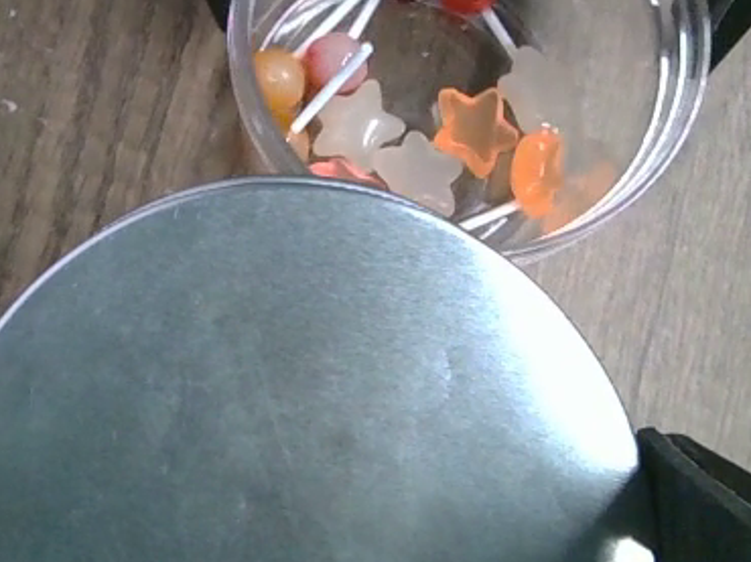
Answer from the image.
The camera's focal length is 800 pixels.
**Is the candies at [417, 173] on the gripper's line, within 0.02 metres? Yes or no?**
no

**Is the candies at [417, 173] still farther away than 0.053 metres along the line the tool tip is pointing? Yes or no?**
yes

**How big is the gap between the gripper tips and the round grey lid at [272, 416] (m)?**
about 0.014 metres

